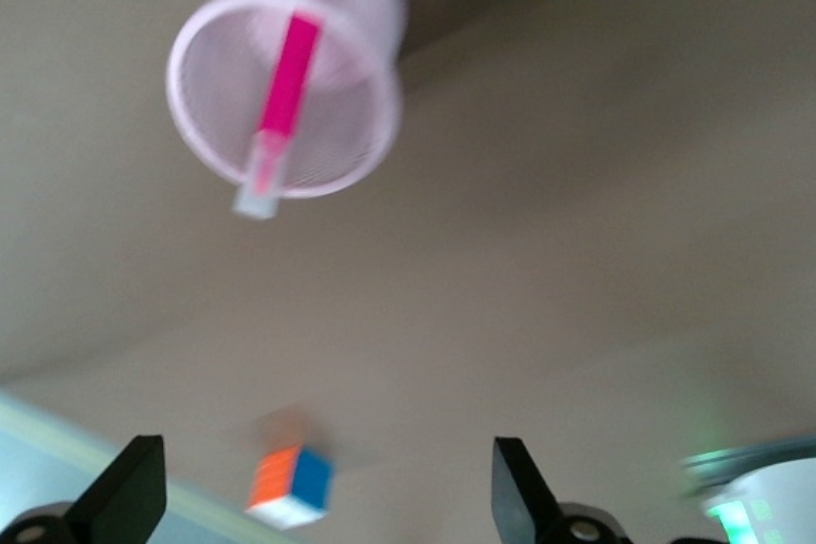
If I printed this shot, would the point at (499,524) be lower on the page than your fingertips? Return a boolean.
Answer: True.
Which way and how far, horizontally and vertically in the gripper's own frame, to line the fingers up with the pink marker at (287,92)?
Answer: 0.025m to the left, 0.120m up.
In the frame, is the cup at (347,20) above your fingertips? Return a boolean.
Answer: True.
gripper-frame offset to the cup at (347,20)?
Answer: 0.003m to the right, 0.138m up, 0.048m forward.
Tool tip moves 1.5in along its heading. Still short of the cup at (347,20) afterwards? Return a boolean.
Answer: true
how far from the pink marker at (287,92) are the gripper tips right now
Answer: 0.154m.
